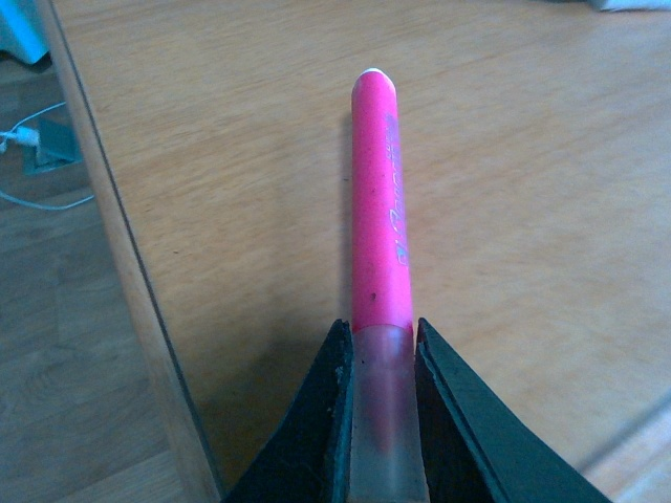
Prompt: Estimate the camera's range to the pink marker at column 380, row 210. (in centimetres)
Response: 11.8 cm

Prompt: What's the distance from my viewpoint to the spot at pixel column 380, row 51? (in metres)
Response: 0.215 m

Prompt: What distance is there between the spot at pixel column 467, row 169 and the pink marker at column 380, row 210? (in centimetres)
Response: 6.3 cm

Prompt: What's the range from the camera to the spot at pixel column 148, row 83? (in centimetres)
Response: 19.8 cm

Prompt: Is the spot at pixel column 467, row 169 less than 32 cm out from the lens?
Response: yes

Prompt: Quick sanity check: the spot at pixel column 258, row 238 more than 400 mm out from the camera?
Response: no

